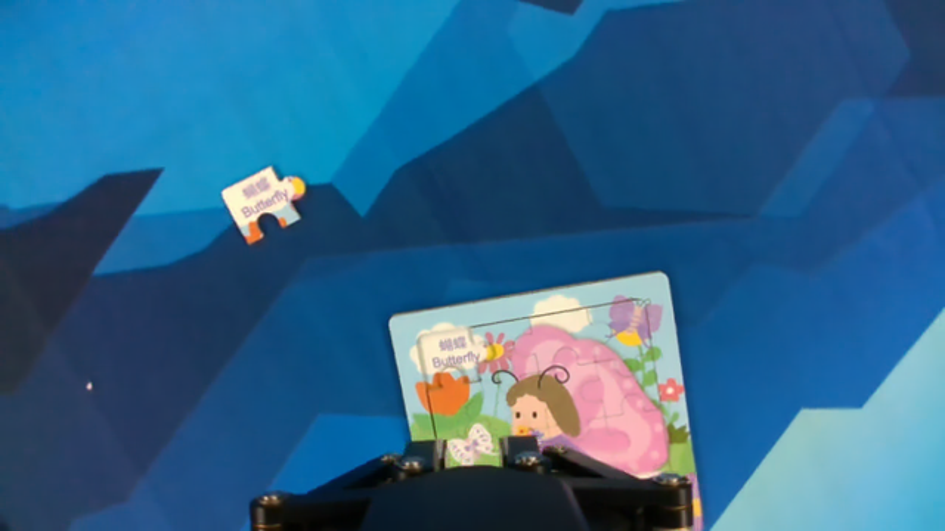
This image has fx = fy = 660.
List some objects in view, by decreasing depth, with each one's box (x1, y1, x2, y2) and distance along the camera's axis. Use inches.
1. colorful puzzle board: [390, 273, 698, 485], 13.8 in
2. white puzzle piece: [221, 167, 306, 245], 13.4 in

